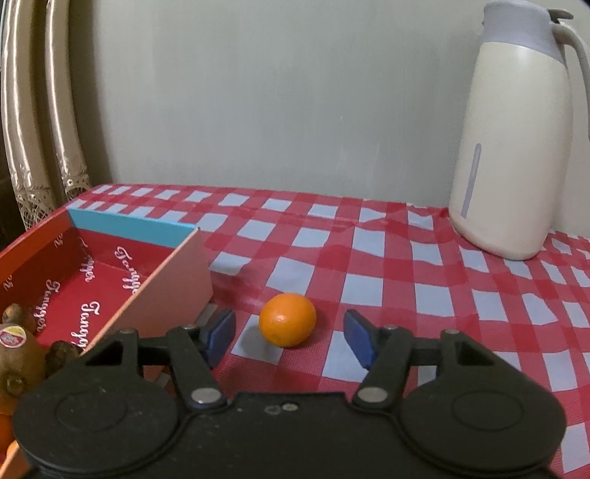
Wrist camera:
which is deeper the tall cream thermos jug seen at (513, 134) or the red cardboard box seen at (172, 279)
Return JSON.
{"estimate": "tall cream thermos jug"}

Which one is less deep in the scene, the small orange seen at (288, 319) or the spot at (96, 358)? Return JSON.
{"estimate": "spot at (96, 358)"}

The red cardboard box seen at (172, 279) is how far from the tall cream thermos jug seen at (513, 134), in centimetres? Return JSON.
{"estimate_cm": 28.7}

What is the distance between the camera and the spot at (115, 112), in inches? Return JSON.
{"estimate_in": 16.6}

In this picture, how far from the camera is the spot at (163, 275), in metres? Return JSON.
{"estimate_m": 0.135}

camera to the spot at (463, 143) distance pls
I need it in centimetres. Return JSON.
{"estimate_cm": 24.3}

